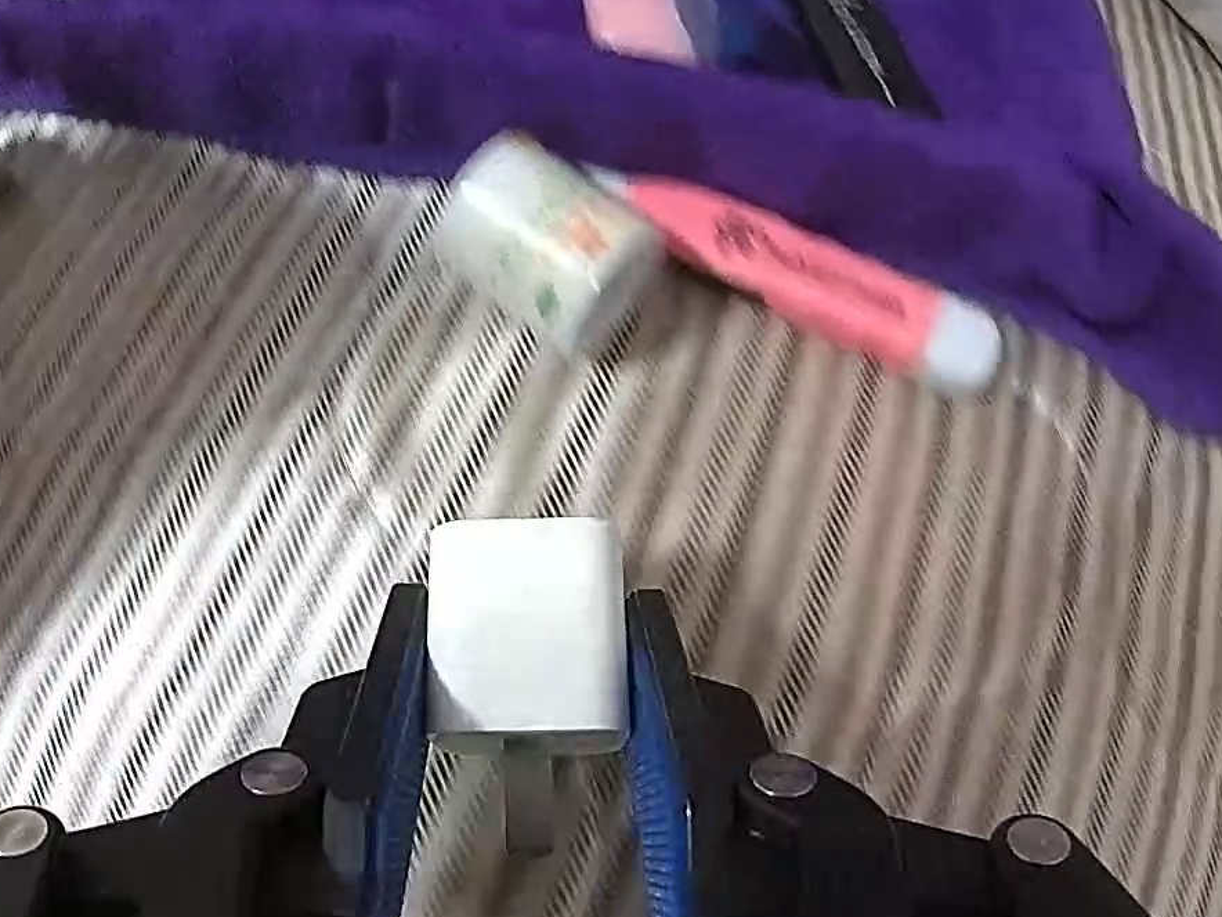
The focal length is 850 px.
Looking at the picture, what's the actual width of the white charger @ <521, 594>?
approximately 2.4 centimetres

